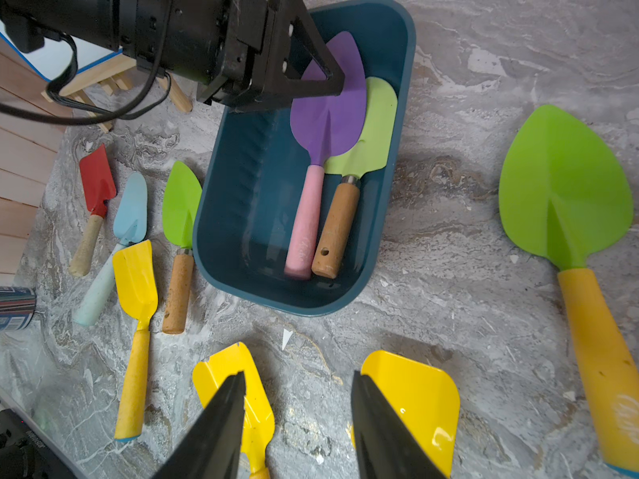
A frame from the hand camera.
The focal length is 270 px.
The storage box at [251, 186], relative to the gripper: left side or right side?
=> Left.
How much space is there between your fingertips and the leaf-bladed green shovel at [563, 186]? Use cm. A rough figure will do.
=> About 23 centimetres.
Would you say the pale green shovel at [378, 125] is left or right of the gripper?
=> Right.
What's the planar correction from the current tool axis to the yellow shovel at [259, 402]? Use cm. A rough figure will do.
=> Left 4 centimetres and down 15 centimetres.
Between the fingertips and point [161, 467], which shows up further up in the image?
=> The fingertips.
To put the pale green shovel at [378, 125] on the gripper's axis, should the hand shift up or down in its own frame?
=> Up.
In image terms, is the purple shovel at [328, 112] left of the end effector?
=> No.
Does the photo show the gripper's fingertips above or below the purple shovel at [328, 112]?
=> Below.
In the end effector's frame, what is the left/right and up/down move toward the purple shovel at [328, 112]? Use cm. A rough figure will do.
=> Right 3 centimetres and up 7 centimetres.
